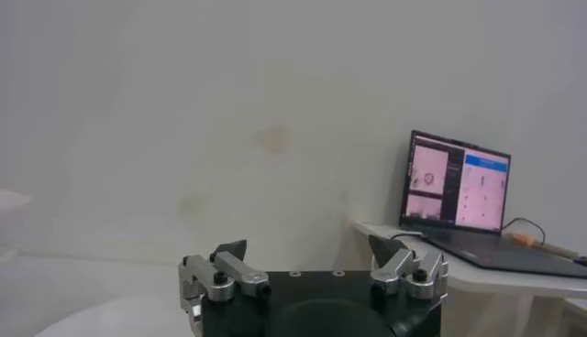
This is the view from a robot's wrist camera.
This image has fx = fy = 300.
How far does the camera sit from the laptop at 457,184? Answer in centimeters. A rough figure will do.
83 cm
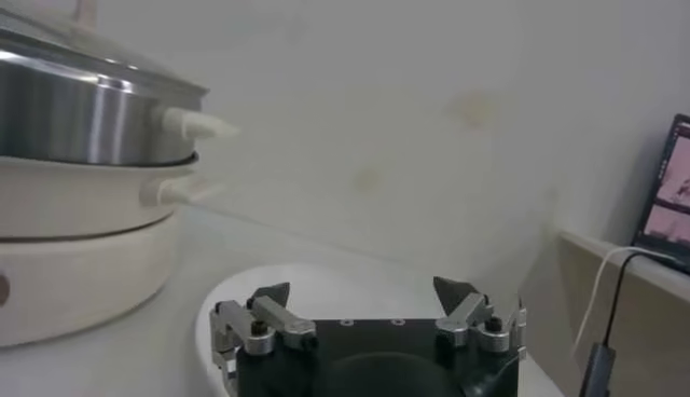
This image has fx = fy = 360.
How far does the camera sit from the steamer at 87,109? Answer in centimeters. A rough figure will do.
24 cm
